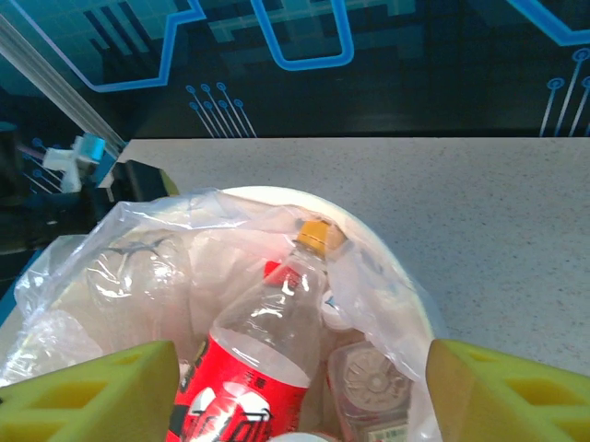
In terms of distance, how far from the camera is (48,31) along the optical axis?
68.2cm

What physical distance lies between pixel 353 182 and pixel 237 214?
0.390 metres

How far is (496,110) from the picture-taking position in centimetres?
52.6

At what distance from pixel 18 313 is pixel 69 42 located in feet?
1.752

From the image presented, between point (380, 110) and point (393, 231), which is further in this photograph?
point (380, 110)

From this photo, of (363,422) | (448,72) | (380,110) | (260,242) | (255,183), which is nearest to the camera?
(363,422)

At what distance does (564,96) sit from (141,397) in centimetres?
59.8

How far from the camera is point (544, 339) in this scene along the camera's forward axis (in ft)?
1.287

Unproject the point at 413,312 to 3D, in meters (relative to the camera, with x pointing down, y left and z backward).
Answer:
(0.039, -0.051, -0.158)

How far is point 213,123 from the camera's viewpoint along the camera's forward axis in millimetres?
755

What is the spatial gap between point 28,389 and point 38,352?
202 mm

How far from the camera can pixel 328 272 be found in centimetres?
20.9

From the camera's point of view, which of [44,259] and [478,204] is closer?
[44,259]

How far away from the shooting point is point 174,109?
2.480 feet

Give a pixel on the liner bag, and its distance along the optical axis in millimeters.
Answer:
(175,221), 234 millimeters

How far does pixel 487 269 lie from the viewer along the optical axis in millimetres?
452

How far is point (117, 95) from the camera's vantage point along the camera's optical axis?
2.547 feet

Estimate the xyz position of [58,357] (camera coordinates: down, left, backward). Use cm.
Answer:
(8.5, 15.2, -22.8)

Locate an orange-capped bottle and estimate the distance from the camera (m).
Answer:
(318, 236), 0.224 m
